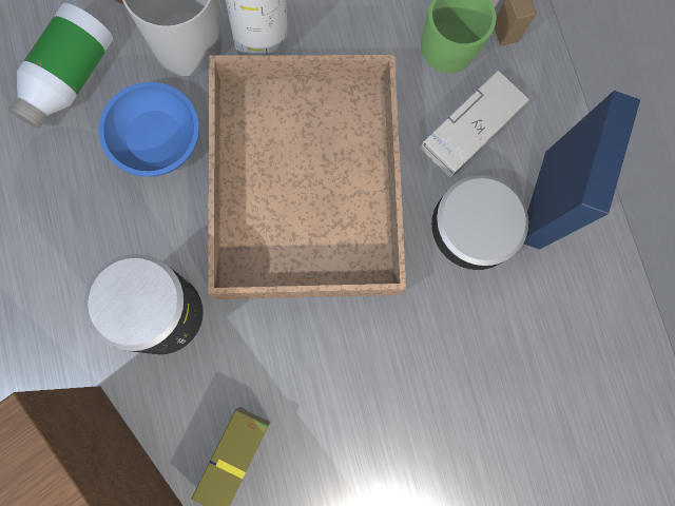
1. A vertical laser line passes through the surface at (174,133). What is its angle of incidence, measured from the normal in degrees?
0
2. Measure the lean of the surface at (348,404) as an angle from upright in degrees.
90
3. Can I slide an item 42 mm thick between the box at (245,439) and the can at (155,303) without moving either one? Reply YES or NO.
YES
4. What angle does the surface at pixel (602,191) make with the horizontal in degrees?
0
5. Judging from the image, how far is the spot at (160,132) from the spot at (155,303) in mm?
204
